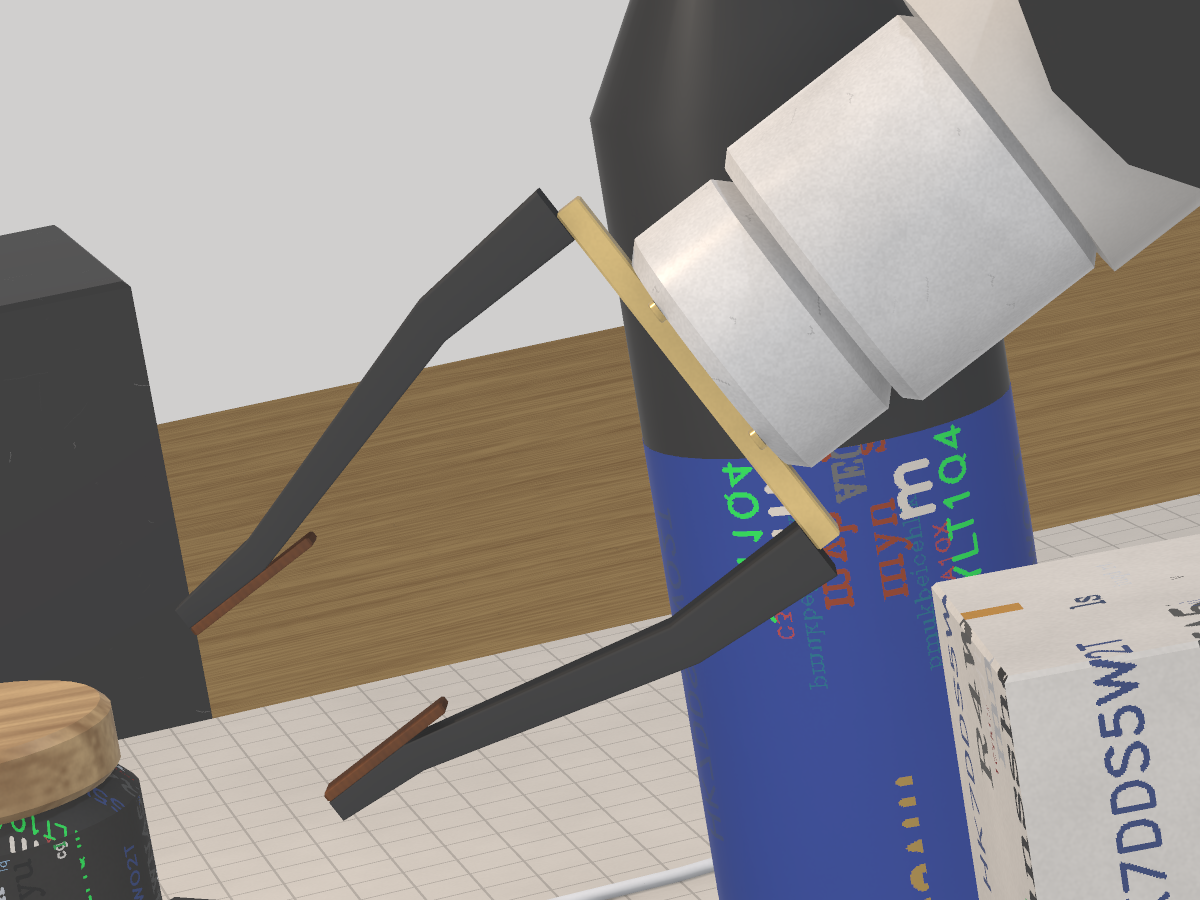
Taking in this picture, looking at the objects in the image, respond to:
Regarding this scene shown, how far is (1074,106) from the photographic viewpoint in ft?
2.942

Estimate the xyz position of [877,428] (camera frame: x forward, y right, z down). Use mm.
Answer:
(1004, 63, -5)

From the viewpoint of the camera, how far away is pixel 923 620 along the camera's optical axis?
1.015 meters

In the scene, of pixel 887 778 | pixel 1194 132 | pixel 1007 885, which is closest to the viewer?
pixel 1007 885

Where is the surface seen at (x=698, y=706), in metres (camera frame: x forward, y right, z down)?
(1.046, 0.023, 0.061)

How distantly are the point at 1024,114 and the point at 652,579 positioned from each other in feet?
11.093

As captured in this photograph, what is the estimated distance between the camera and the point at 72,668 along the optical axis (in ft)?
8.945

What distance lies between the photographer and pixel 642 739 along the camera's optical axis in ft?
4.479

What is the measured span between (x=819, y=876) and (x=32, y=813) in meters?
0.215

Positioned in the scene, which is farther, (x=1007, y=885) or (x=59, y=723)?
(x=59, y=723)

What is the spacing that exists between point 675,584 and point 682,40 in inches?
5.15

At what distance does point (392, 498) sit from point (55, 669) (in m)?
2.110

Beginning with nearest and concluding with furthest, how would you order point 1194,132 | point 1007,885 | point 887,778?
1. point 1007,885
2. point 1194,132
3. point 887,778

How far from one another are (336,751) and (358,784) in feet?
1.508

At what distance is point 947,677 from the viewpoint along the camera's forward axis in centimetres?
69.6

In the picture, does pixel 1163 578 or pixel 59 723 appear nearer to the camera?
pixel 1163 578

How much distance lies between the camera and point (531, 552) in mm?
4471

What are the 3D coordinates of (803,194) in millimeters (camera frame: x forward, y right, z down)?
(912, 42, -53)

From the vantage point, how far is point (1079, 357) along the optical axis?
195.28 inches

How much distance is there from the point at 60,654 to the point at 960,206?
1870mm

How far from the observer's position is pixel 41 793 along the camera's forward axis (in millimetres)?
895

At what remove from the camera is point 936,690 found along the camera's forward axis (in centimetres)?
101.8

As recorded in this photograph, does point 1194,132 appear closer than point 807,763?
Yes
